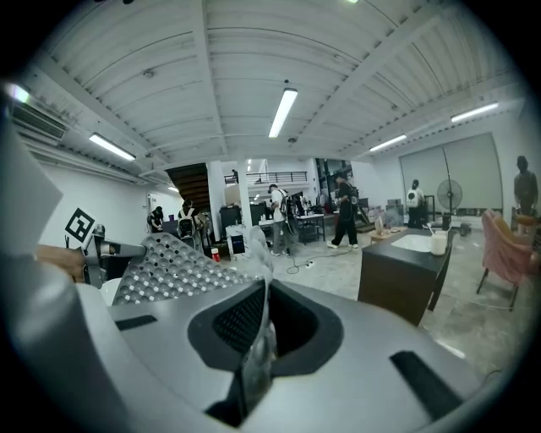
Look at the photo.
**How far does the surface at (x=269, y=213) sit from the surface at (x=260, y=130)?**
2.17 m.

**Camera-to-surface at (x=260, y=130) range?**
2.56 m.

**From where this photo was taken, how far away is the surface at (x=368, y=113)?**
1.89 m.

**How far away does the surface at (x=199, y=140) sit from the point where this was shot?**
2.48 m.

